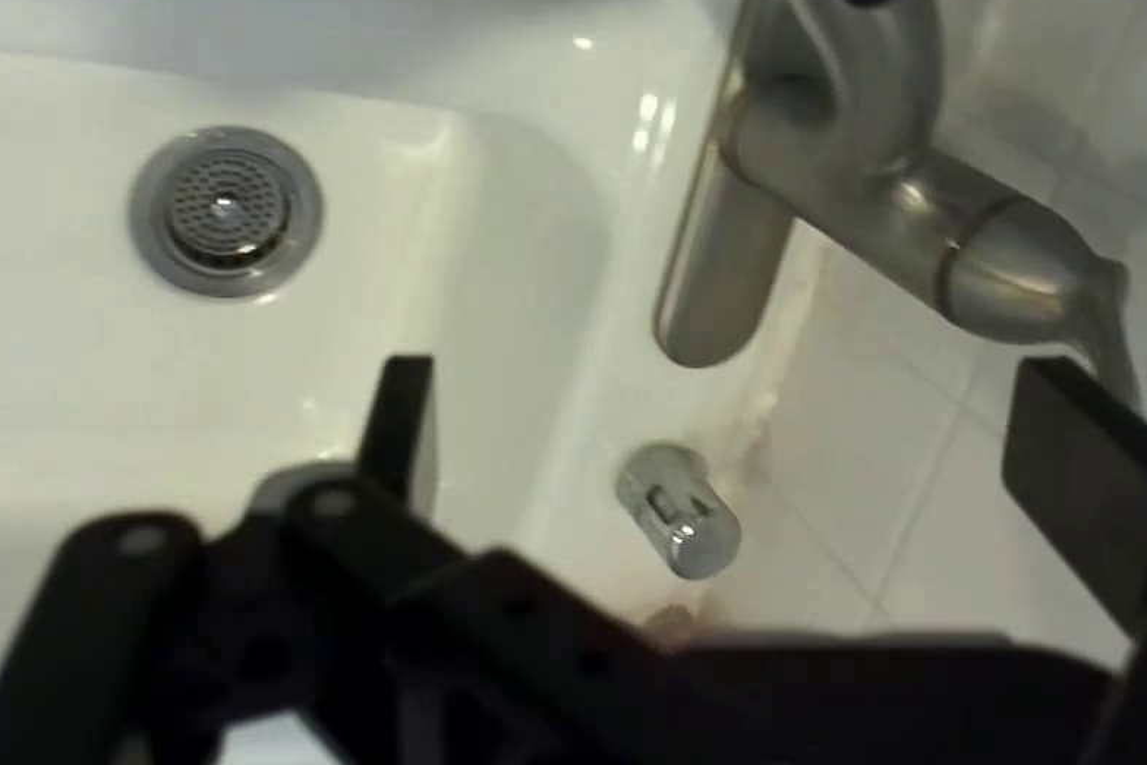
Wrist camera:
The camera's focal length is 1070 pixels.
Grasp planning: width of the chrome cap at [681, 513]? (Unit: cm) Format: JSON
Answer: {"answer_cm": 4.2}
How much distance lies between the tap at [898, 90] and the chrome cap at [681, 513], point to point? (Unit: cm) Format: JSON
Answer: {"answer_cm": 28.6}
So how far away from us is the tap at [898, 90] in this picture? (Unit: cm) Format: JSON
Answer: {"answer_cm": 30.6}
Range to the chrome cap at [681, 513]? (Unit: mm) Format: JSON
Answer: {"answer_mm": 534}
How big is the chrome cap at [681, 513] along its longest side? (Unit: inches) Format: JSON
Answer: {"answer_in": 3.0}
